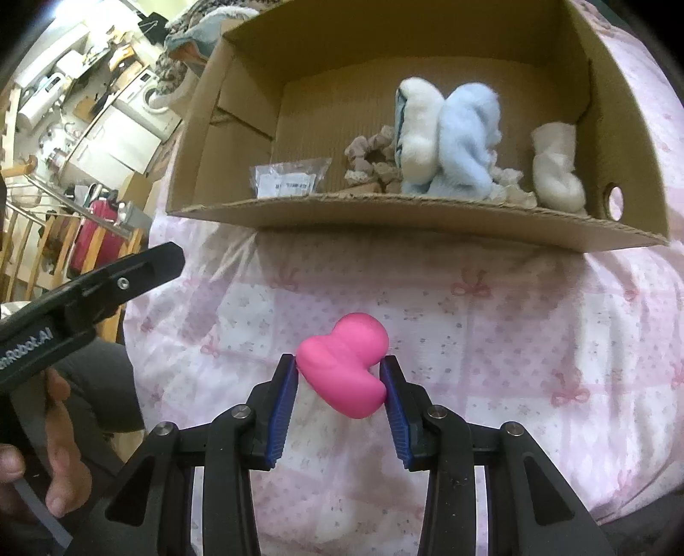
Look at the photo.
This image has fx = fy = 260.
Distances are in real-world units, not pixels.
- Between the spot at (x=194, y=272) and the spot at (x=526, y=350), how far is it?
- about 28.2 centimeters
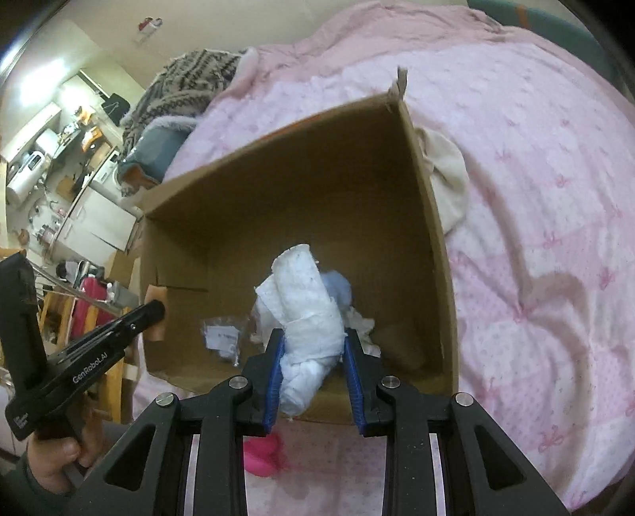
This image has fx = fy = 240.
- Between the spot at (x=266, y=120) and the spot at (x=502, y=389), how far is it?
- about 67.1 centimeters
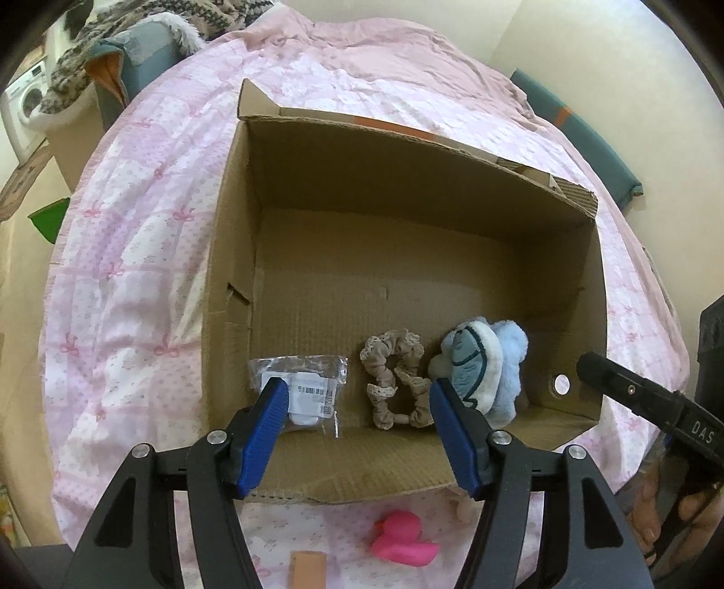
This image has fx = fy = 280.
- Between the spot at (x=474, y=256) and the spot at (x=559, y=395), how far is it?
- about 16.5 centimeters
